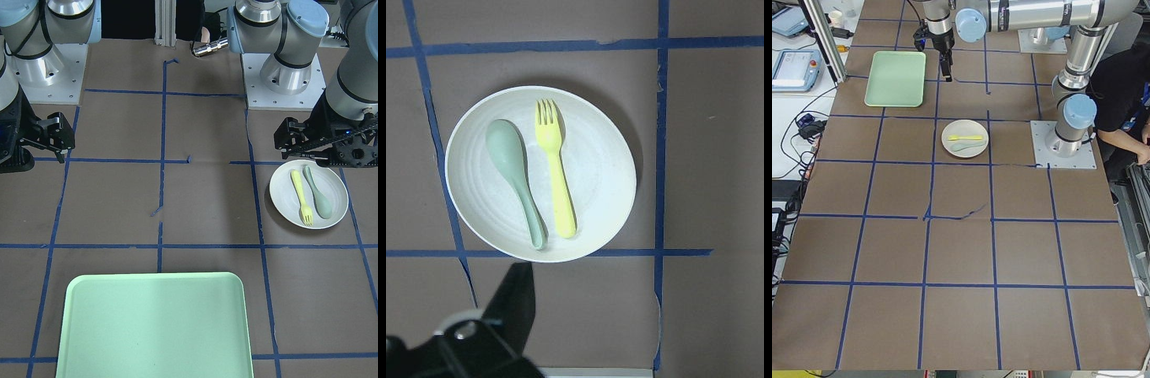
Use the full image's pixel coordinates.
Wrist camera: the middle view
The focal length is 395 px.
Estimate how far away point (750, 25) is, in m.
0.37
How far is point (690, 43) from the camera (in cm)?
37.6
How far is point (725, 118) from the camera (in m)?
0.40
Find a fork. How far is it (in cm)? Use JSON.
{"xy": [558, 180], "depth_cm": 42.2}
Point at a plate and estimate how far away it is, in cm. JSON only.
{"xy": [600, 167], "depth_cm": 42.4}
